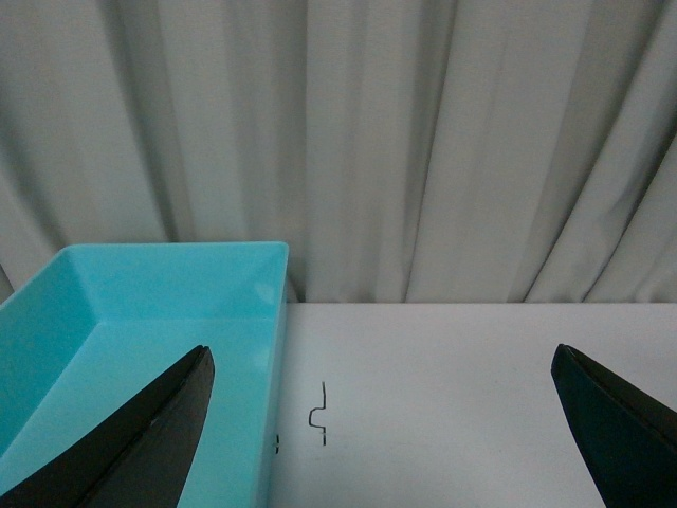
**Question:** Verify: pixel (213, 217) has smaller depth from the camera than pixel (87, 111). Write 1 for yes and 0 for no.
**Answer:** 0

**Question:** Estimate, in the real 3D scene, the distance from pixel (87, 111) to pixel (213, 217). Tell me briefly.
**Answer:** Somewhere around 15.1 cm.

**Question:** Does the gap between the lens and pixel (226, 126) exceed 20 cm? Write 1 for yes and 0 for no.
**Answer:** 1

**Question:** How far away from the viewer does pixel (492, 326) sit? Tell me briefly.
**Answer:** Around 50.1 cm.

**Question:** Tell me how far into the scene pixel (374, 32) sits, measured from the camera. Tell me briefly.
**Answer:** Close to 35.4 cm.

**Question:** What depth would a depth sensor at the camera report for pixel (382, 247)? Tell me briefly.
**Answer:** Approximately 48.5 cm.

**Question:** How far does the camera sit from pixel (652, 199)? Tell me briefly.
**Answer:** Around 44.5 cm.

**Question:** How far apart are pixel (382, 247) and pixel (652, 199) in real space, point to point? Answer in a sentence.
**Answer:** They're about 29.1 cm apart.

